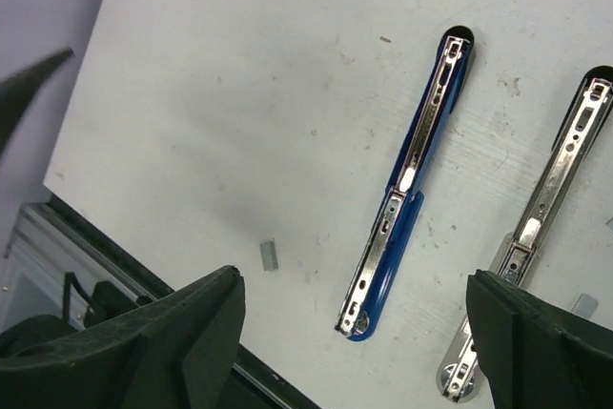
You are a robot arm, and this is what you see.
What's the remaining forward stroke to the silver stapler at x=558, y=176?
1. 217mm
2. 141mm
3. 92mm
2. 141mm
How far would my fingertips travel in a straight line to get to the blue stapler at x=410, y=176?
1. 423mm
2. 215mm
2. 215mm
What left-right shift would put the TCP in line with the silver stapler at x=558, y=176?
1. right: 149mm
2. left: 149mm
1. right: 149mm
